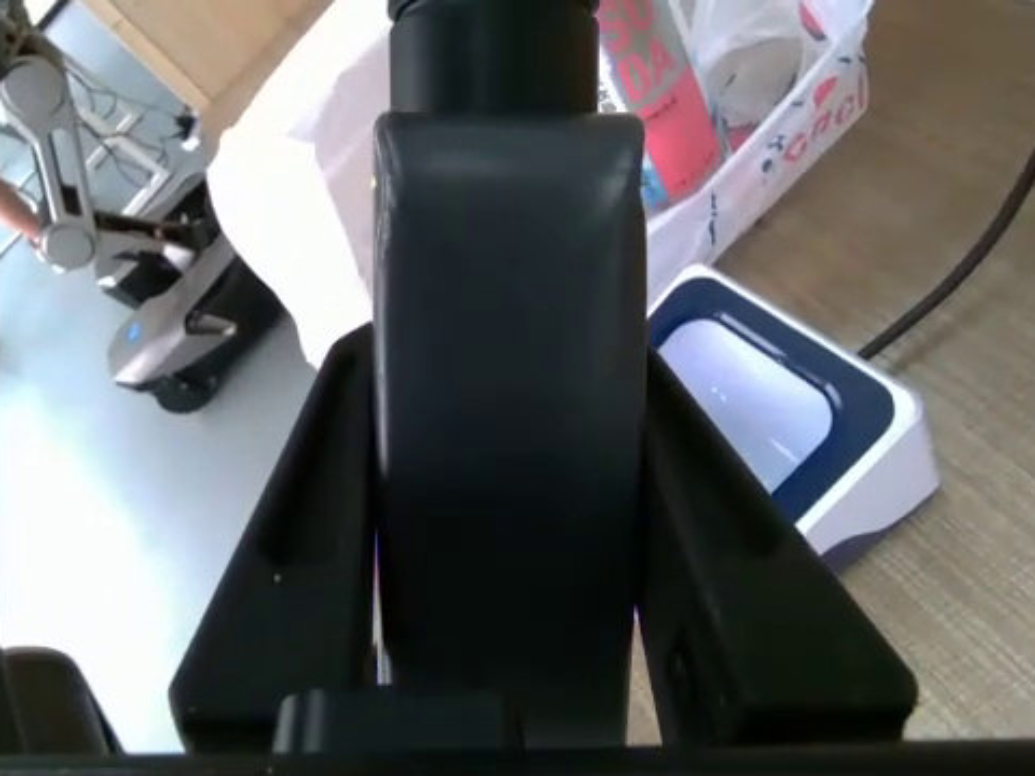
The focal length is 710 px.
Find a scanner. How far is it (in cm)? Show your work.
Position in the image: (796, 421)
Edge pixels: (678, 276), (907, 516)
Size in pixels = √((907 − 678)² + (516 − 276)²) = 332 px
Physical size ≈ 11.2 cm
Distance = focal length × physical size ÷ size in pixels = 710 × 11.2 ÷ 332 = 24.0 cm
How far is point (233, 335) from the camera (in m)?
1.591
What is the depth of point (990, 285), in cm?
26.5
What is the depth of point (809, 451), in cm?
21.4
